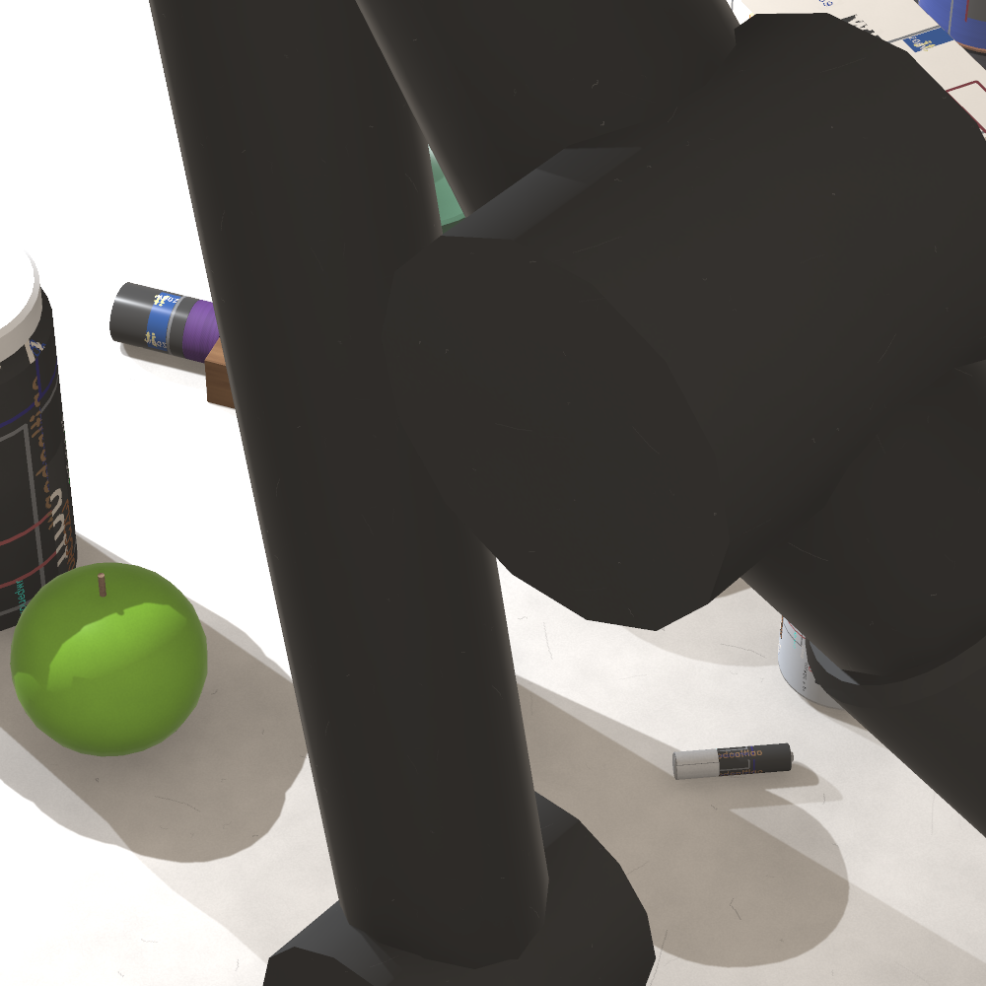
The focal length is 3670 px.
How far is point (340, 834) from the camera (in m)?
1.040
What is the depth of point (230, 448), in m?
1.517
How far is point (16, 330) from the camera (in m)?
1.349
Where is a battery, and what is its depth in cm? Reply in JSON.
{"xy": [164, 321], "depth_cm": 154.2}
